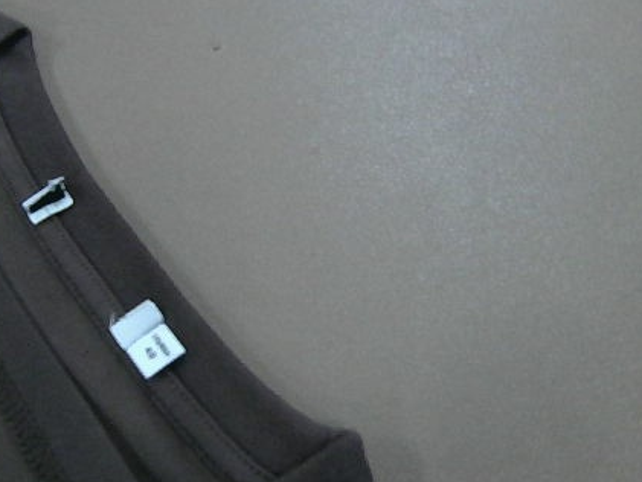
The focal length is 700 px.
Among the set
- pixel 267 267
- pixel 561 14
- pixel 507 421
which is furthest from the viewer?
pixel 561 14

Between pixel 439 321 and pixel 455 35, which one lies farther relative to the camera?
pixel 455 35

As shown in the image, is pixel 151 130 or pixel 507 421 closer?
pixel 507 421

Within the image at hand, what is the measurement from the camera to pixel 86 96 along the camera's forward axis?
0.224 meters

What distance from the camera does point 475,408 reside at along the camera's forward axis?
172mm

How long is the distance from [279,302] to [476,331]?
5.2cm

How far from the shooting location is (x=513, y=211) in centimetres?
19.2

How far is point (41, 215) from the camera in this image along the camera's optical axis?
20.5 centimetres

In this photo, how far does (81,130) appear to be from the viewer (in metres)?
0.219

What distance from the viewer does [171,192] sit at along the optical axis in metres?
0.206

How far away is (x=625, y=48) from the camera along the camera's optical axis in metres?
0.208

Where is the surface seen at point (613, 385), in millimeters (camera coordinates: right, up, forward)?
(70, -35, 171)

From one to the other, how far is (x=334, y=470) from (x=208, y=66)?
13.0cm

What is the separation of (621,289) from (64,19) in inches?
7.63

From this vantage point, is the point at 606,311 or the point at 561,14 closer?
the point at 606,311

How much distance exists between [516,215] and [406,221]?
0.096ft

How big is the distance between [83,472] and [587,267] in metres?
0.138

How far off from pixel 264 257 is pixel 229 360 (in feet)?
0.100

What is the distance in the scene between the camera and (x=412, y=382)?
0.579 ft

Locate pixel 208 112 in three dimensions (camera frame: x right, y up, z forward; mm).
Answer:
(-35, 40, 216)

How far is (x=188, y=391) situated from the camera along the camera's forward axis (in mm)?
180

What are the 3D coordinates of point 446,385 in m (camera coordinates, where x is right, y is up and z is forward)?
(0.031, -0.036, 0.175)

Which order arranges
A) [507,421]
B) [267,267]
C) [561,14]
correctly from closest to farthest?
[507,421] → [267,267] → [561,14]
